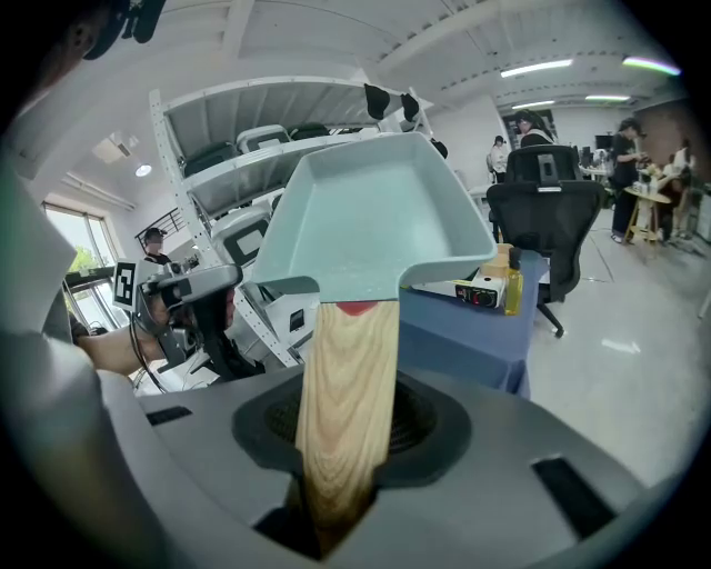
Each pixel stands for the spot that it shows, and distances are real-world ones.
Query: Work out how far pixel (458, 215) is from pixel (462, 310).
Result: 48.1 centimeters
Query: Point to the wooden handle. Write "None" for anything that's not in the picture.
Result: (342, 422)
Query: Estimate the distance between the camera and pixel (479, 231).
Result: 11.2 centimeters
